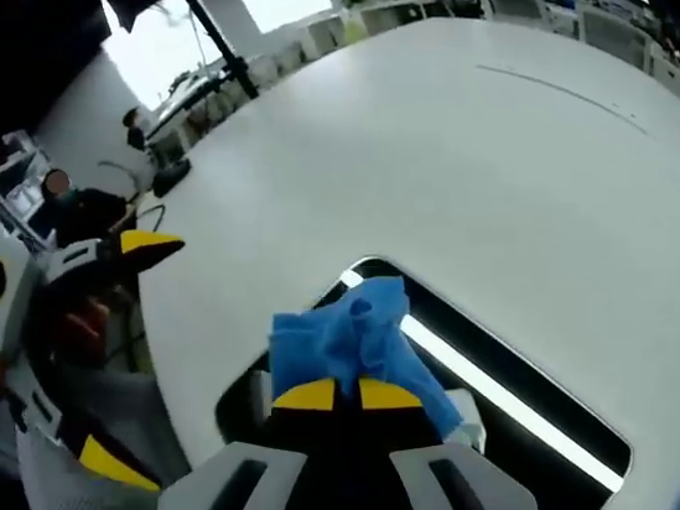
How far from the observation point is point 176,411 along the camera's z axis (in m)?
0.158

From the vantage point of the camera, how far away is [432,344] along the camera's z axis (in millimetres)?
127

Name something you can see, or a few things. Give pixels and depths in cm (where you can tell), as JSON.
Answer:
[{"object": "blue cloth", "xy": [352, 338], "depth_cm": 11.0}, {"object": "table", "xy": [482, 146], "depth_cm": 19.9}, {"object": "mirror", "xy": [519, 394]}]

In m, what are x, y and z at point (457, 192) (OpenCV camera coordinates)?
(0.089, -0.048, 0.181)

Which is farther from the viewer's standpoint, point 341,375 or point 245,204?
point 245,204

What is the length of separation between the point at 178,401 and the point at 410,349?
19.0cm

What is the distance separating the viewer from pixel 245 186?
0.292 meters

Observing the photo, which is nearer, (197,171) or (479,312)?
(479,312)

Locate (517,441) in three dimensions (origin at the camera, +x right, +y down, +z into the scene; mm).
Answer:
(88, 90, 81)

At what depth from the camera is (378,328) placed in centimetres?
11.2

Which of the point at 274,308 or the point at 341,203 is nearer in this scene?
the point at 274,308

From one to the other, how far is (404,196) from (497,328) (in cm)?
11.9

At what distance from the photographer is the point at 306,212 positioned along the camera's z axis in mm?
225

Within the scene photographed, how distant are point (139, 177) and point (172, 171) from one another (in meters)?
2.148

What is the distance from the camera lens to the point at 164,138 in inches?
65.70

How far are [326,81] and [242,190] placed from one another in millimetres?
314

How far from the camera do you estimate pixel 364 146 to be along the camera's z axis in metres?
0.251

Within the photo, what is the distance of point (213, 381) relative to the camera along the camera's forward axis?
0.537 feet
